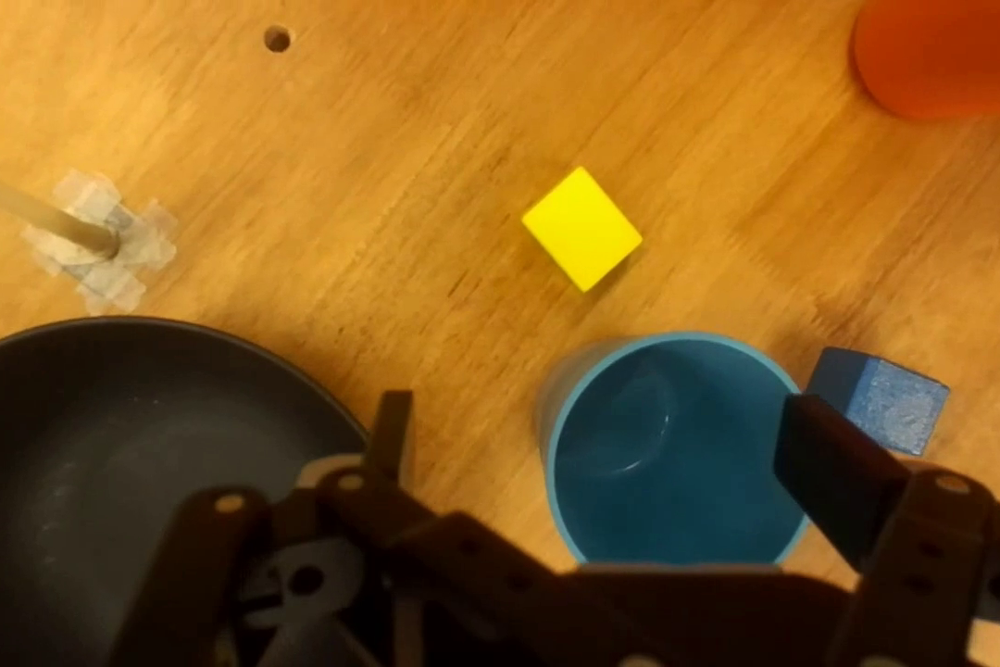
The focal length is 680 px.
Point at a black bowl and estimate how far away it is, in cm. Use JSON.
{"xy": [102, 416], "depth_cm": 24.7}
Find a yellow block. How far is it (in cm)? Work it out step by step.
Position in the image: (581, 229)
Endpoints: (549, 192), (616, 268)
Apparent size = sqrt((616 - 549)^2 + (268 - 192)^2) = 101 px
True size: about 3.5 cm
Distance from the camera = focal length * true size / apparent size = 680 * 3.5 / 101 = 23.6 cm
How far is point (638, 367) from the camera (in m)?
0.27
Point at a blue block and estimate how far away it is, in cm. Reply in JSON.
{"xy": [891, 403], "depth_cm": 24.7}
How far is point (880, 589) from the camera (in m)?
0.08
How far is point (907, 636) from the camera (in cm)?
7.3
